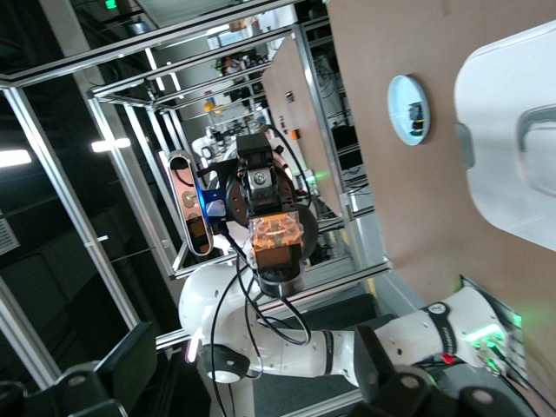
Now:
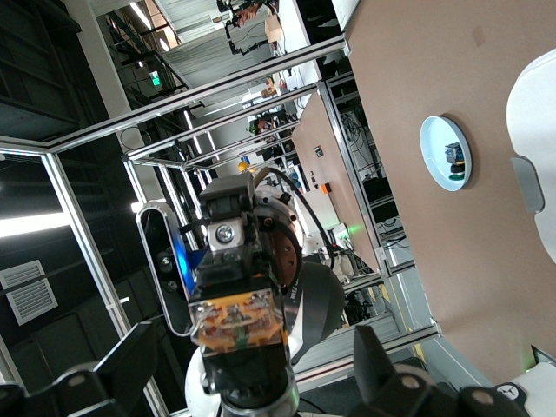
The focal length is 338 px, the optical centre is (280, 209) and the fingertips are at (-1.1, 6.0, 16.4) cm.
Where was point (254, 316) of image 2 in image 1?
[286, 227]
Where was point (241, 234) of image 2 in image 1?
[270, 178]
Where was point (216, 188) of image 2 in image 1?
[249, 146]
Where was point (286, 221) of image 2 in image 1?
[282, 169]
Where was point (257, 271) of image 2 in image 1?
[285, 202]
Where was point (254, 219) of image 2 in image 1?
[272, 168]
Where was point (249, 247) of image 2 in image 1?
[274, 187]
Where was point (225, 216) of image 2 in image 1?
[257, 166]
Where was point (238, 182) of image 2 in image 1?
[264, 142]
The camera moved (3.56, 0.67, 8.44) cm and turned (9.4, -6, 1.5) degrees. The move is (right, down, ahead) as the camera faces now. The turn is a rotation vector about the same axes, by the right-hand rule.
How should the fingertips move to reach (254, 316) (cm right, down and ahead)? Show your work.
Match in image 1: (286, 227)
Lens distortion: small
Corrected for the turn = (286, 227) rotated by (-9.4, 6, -1.5) degrees = (323, 283)
Shift in x = 323 - 254 = 69 px
Pixels from centre = 323 - 280 = 43 px
Depth = (focal length · move right - pixels from centre · move ahead) / shift = (338 · 3.56 - 43 · 8.44) / 69 = (1203.28 - 362.92) / 69 = 840.36 / 69 = 12.2 cm
Right of the camera = (x - centre x) · depth / focal length = (254 - 280) · 12.2 / 338 = -0.9 cm
Down from the camera = (y - centre y) · depth / focal length = (316 - 209) · 12.2 / 338 = 3.9 cm
Offset = (right, down, depth) - fingertips = (-0.9, 3.9, 12.2) - (-1.1, 6.0, 16.4) = (0.2, -2.1, -4.2) cm
Would closing now pinch that exact spot? no
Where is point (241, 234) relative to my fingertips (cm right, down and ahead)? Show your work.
Match in image 1: (270, 178)
Lens distortion: small
Corrected for the turn = (270, 178) rotated by (-9.4, 6, -1.5) degrees = (305, 233)
Shift in x = 305 - 241 = 64 px
Pixels from centre = 305 - 280 = 25 px
Depth = (focal length · move right - pixels from centre · move ahead) / shift = (338 · 3.56 - 25 · 8.44) / 64 = (1203.28 - 211) / 64 = 992.28 / 64 = 15.5 cm
Right of the camera = (x - centre x) · depth / focal length = (241 - 280) · 15.5 / 338 = -1.8 cm
Down from the camera = (y - centre y) · depth / focal length = (234 - 209) · 15.5 / 338 = 1.1 cm
Offset = (right, down, depth) - fingertips = (-1.8, 1.1, 15.5) - (-1.1, 6.0, 16.4) = (-0.7, -4.9, -0.9) cm
Would closing now pinch that exact spot? no
